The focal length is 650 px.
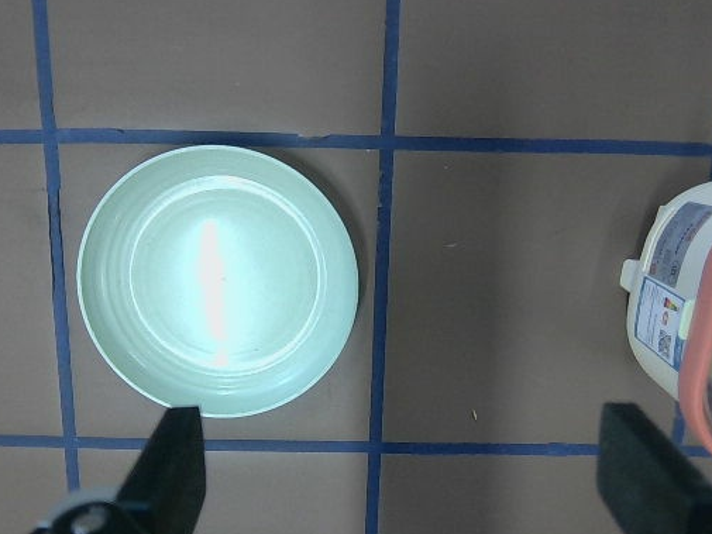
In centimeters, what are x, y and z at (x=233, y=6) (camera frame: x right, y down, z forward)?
(-8.7, -18.4, 45.7)

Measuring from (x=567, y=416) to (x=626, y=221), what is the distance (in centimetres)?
15.5

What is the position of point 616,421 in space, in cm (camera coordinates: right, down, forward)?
(5.6, 3.3, 14.2)

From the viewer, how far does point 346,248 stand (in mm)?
479

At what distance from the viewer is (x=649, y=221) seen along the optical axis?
48.6 cm

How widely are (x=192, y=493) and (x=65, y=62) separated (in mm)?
415

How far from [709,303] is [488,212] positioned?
178 mm

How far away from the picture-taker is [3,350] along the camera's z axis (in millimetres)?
492

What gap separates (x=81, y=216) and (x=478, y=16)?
322 millimetres

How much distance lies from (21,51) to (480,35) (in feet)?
1.071

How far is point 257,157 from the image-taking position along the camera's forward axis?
465 millimetres

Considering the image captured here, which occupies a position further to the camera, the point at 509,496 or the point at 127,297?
the point at 509,496

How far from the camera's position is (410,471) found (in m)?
0.513

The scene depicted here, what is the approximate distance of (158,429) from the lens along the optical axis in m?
0.138

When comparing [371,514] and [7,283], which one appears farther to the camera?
[371,514]

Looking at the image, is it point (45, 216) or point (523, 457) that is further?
point (523, 457)

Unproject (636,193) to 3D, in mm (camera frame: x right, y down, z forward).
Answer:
(207, -54, 483)

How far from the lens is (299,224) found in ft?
1.564

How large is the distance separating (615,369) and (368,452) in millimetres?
200

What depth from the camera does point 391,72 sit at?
0.467 metres

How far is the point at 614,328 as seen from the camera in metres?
0.498
